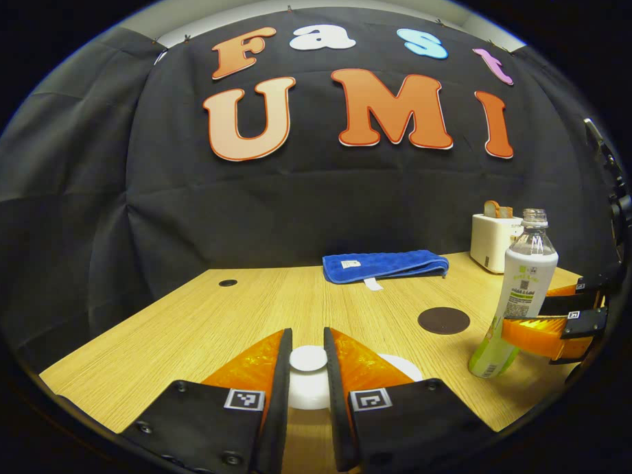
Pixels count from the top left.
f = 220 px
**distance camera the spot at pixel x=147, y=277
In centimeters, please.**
67.0 cm

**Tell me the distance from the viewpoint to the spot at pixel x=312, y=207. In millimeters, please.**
693 mm

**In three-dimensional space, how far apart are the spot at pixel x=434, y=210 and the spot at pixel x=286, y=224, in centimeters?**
48.9 cm

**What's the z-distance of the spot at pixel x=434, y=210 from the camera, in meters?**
0.623 m

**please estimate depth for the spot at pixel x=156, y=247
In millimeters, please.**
677 mm

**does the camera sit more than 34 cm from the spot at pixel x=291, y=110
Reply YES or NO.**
YES

